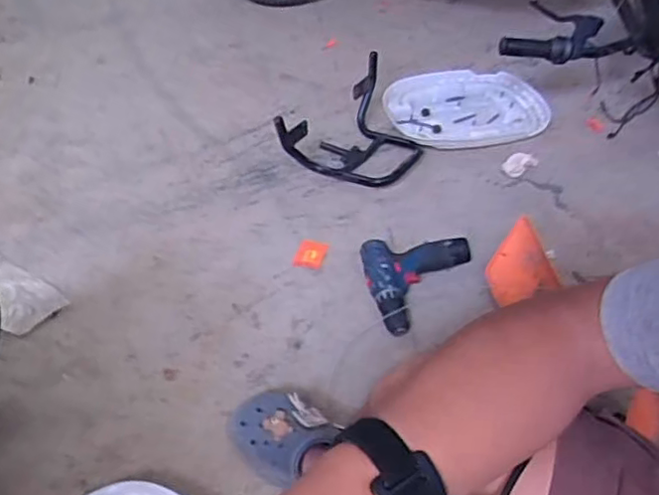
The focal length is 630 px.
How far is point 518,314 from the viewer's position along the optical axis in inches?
15.06

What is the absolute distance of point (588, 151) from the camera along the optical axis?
1.364m

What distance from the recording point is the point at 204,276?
1104mm

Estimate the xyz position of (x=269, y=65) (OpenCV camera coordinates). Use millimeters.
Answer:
(-163, -494, 1697)

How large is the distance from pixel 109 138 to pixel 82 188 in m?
0.185

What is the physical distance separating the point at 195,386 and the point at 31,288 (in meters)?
0.356

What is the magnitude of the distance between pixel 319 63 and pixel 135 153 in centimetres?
59.5

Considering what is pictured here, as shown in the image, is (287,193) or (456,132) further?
(456,132)

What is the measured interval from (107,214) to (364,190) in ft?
1.679

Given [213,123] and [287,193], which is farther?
[213,123]

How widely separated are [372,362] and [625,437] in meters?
0.555

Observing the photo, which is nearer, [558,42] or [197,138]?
[558,42]

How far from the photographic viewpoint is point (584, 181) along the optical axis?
1296 mm

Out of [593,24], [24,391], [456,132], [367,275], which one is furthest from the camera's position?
[456,132]

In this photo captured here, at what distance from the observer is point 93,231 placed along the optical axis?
119.5 cm

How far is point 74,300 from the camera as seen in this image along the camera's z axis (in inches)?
41.12

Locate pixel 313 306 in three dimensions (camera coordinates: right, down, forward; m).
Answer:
(-0.028, 0.101, 1.067)

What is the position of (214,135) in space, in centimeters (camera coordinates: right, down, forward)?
(-26.5, -25.8, 144.6)

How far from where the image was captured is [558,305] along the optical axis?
381 mm

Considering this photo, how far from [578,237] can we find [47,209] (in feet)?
3.379

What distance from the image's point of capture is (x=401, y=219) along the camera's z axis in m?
1.209

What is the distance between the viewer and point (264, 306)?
1.049 meters

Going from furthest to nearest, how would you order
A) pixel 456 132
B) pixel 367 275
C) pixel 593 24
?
pixel 456 132, pixel 593 24, pixel 367 275
